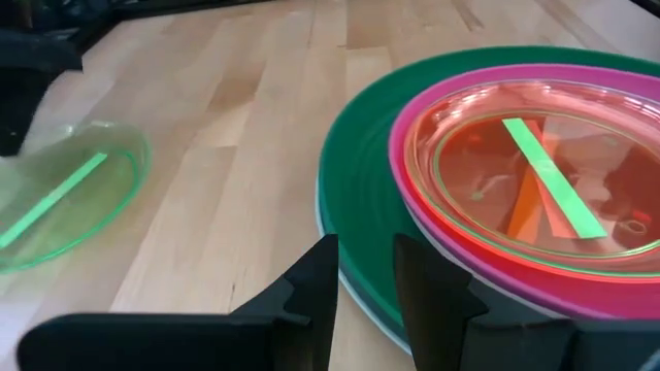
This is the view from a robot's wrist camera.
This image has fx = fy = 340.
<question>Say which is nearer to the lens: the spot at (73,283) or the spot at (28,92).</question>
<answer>spot at (73,283)</answer>
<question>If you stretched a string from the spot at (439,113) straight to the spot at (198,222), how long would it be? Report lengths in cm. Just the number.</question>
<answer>17.8</answer>
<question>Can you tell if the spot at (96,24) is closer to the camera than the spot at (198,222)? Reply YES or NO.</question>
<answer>NO</answer>
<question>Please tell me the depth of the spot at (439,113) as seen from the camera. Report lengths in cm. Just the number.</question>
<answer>20.8</answer>
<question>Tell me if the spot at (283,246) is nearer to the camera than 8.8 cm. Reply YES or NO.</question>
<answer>NO</answer>
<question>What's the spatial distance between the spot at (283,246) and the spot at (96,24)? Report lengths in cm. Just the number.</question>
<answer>54.9</answer>
